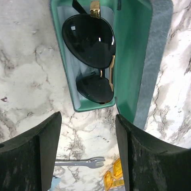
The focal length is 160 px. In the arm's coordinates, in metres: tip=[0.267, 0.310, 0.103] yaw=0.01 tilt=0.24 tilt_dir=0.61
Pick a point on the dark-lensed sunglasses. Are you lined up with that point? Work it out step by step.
Dark-lensed sunglasses: at (91, 55)
Going straight down, the gripper lands at: (78, 75)
Offset right in the image ≈ 0.014 m
Offset up in the image ≈ 0.039 m
Image right, in the arm's axes = (cos(yaw), sin(yaw)) = (cos(0.01), sin(0.01)) = (1.000, 0.010)
Image up, in the arm's axes = (-sin(yaw), cos(yaw)) = (-0.010, 1.000)
Move = offset right × image right + offset up × image up = 0.014 × (1.000, 0.010) + 0.039 × (-0.010, 1.000) = (0.014, 0.039) m
New position = tip + move = (0.267, 0.310) + (0.014, 0.039) = (0.281, 0.349) m
Distance to move = √(0.014² + 0.039²) = 0.041 m
Lined up (within 0.02 m)? 0.041 ≥ 0.02, so no
